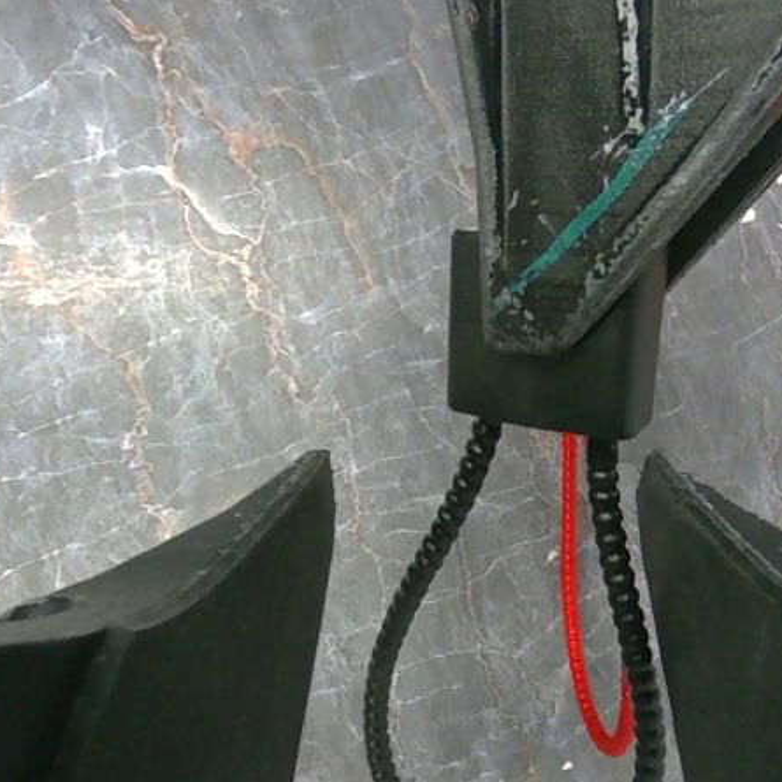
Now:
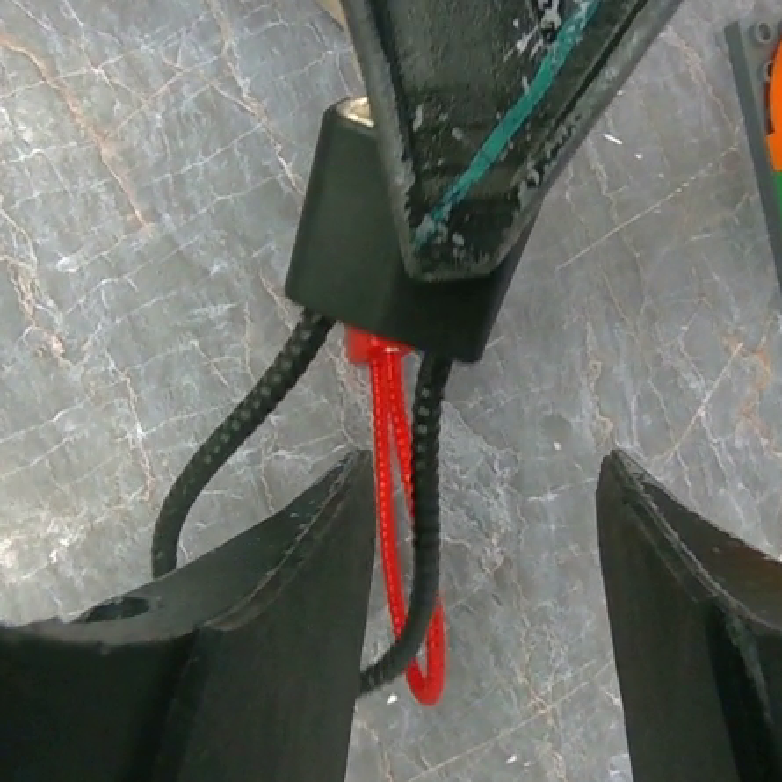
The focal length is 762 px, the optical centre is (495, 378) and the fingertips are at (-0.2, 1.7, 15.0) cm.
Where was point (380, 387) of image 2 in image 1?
[568, 444]
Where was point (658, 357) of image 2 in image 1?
out of view
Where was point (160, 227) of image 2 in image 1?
[386, 289]
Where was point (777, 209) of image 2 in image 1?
out of view
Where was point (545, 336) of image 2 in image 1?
[723, 407]
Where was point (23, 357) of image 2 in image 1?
[265, 394]
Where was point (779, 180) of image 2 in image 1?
out of view
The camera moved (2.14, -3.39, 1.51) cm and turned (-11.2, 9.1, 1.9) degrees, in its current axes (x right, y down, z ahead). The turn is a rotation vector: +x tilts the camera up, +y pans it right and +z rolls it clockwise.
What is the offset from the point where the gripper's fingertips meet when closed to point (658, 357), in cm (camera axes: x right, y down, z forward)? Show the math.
In image 1: out of view, so can't triangulate
Depth by eye ≈ 30.9 cm
Right of the camera = (x - centre x) * depth / focal length = (658 - 495) * 30.9 / 762 = 6.6 cm
Down from the camera = (y - centre y) * depth / focal length = (357 - 378) * 30.9 / 762 = -0.9 cm
From the fingertips = (right, down, depth) - fingertips = (6.6, -0.9, 30.9) - (-0.2, 1.7, 15.0) = (6.8, -2.6, 15.9) cm
Between the fingers? no
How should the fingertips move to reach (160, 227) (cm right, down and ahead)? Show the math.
In image 1: (386, 289)
Lens distortion: small
Corrected for the turn = (386, 289) rotated by (11.2, -9.1, -1.9) degrees = (245, 132)
Disparity in y = 132 - 227 = -95 px
Pixels from centre = 132 - 378 = -246 px
Depth = (focal length * move down - pixels from centre * move ahead) / disparity = (762 * (-3.39) - (-246) * 1.51) / (-95) = (-2583.18 - (-371.46)) / (-95) = -2211.72 / (-95) = 23.3 cm
Right of the camera = (x - centre x) * depth / focal length = (160 - 495) * 23.3 / 762 = -10.2 cm
Down from the camera = (y - centre y) * depth / focal length = (227 - 378) * 23.3 / 762 = -4.6 cm
From the fingertips = (right, down, depth) - fingertips = (-10.2, -4.6, 23.3) - (-0.2, 1.7, 15.0) = (-10.0, -6.3, 8.3) cm
Between the fingers? no
